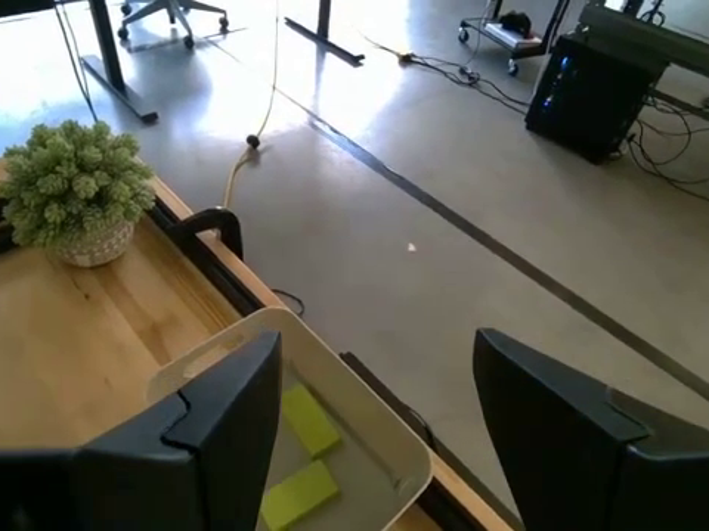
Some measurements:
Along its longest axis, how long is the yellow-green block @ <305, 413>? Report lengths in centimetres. At full length, the yellow-green block @ <305, 413> measures close to 6.4cm.
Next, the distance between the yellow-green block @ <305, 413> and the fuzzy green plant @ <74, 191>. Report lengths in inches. The segment joining the yellow-green block @ <305, 413> and the fuzzy green plant @ <74, 191> has a length of 11.9in.
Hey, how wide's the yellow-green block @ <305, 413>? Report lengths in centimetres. Side to side, the width of the yellow-green block @ <305, 413> is about 3.1cm.
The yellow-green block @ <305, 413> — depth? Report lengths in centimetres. Along the camera's viewing axis, the yellow-green block @ <305, 413> is 42.7cm out.
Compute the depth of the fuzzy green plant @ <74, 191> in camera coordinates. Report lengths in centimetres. The fuzzy green plant @ <74, 191> lies at roughly 45.5cm from the camera.
